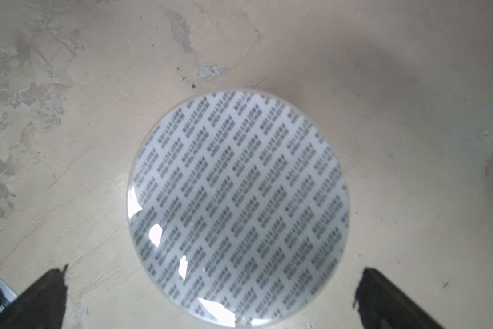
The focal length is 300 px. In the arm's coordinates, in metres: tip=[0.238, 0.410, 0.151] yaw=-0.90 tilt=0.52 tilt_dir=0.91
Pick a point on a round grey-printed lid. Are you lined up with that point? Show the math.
Round grey-printed lid: at (238, 208)
Where the gripper would land: (221, 266)
Error right in the picture ~ 0.006 m
Error up in the picture ~ 0.021 m
Picture right, in the arm's axes = (cos(yaw), sin(yaw)) = (cos(-0.90), sin(-0.90)) = (0.622, -0.783)
Picture up, in the arm's axes = (-sin(yaw), cos(yaw)) = (0.783, 0.622)
Move = error right * picture right + error up * picture up = 0.006 * (0.622, -0.783) + 0.021 * (0.783, 0.622) = (0.020, 0.008) m
New position = tip + move = (0.238, 0.410) + (0.020, 0.008) = (0.258, 0.418) m
Distance to move = sqrt(0.020**2 + 0.008**2) = 0.022 m
Lined up (within 0.02 m)? 0.022 >= 0.02, so no
